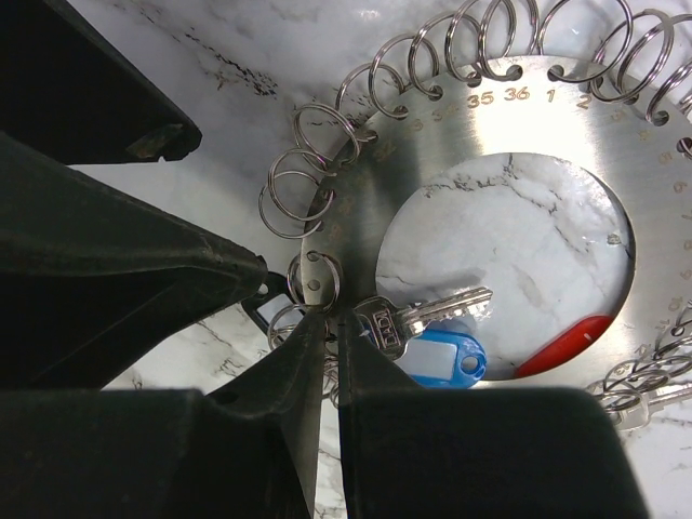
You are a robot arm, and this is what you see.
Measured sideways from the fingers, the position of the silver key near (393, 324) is 2.2 centimetres right.
